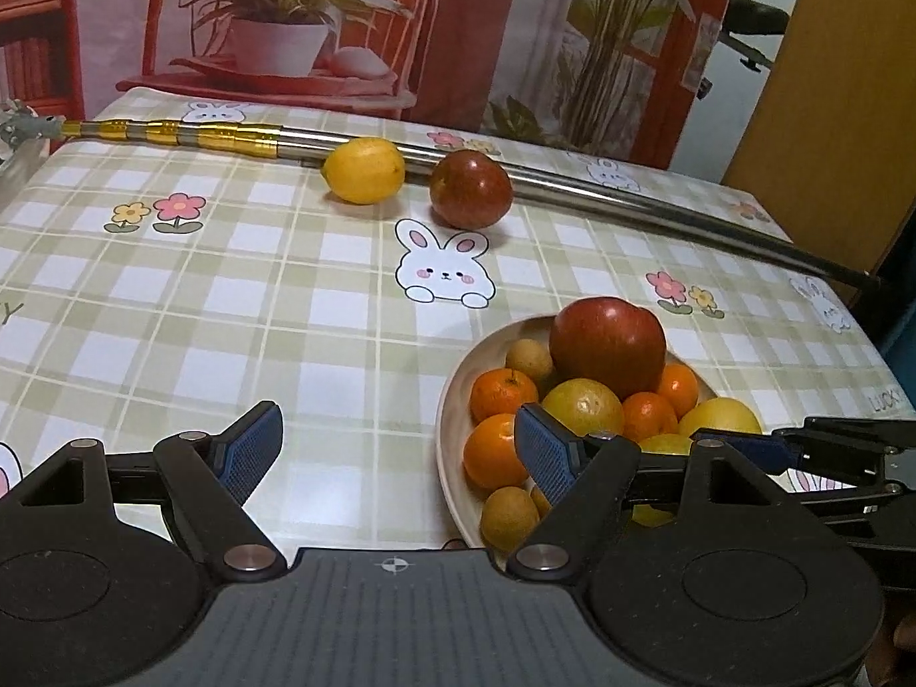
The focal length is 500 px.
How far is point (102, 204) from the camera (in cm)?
34.5
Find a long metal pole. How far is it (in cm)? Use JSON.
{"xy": [601, 194], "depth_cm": 44.4}
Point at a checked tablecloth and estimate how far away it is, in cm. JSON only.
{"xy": [206, 309], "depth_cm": 28.5}
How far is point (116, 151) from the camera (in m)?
0.408
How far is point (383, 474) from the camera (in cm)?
22.6
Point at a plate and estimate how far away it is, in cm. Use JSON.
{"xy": [449, 422], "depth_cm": 22.9}
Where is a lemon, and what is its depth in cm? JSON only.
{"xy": [363, 169], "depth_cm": 36.5}
